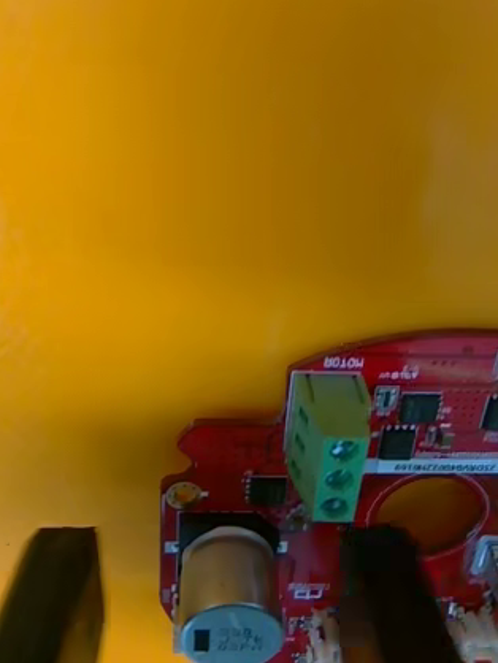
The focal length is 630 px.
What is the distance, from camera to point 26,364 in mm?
94

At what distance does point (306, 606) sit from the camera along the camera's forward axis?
0.126 meters

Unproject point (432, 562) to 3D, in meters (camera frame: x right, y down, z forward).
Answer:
(0.033, 0.041, 0.119)

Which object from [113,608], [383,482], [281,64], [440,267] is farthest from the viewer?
[113,608]

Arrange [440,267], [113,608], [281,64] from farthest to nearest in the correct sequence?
1. [113,608]
2. [440,267]
3. [281,64]

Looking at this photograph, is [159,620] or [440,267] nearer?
[440,267]

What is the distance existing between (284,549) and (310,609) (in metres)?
0.017

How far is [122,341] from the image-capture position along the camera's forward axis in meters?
0.093

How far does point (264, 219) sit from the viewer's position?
0.264ft

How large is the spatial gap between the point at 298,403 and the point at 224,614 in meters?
0.035

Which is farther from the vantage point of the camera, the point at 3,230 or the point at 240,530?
the point at 240,530

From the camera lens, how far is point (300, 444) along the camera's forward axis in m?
0.097

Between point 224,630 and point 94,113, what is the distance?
80 millimetres

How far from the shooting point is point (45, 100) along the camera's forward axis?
0.223 feet

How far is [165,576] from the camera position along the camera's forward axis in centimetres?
12.2

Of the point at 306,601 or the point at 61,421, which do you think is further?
the point at 306,601

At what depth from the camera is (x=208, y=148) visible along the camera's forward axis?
7.3cm

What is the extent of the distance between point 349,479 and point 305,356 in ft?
0.061

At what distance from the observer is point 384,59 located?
0.222ft

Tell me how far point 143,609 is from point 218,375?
0.074 meters

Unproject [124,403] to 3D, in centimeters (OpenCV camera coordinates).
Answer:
(-2.0, 1.1, 10.1)

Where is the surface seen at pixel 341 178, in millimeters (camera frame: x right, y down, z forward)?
(12, -19, 77)

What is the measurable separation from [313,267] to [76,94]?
38 mm
